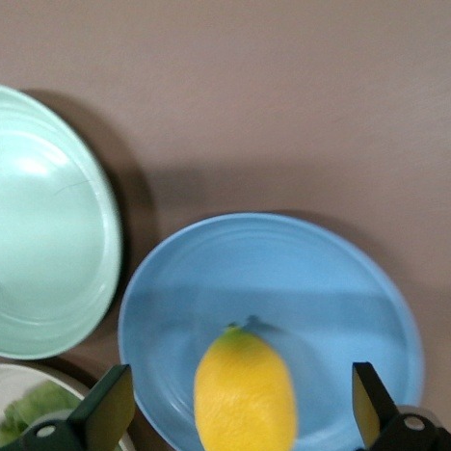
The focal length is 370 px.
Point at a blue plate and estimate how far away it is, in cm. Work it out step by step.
Pixel: (273, 274)
Opposite edges: (119, 337), (418, 337)
Span in the image = 418 - 119 = 299 px
Actual span ≈ 19.9 cm
Distance from the camera = focal length * actual span / span in the image = 370 * 19.9 / 299 = 24.6 cm
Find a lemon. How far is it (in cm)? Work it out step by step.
Pixel: (243, 395)
Opposite edges: (194, 393), (293, 393)
Span in the image = 293 - 194 = 99 px
Actual span ≈ 6.1 cm
Distance from the camera = focal length * actual span / span in the image = 370 * 6.1 / 99 = 22.8 cm
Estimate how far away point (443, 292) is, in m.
0.233
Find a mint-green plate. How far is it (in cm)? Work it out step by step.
Pixel: (39, 230)
Opposite edges: (39, 103), (39, 358)
Span in the image = 358 - 103 = 255 px
Actual span ≈ 18.6 cm
Distance from the camera = focal length * actual span / span in the image = 370 * 18.6 / 255 = 27.0 cm
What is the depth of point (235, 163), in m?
0.243
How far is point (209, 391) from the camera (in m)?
0.218
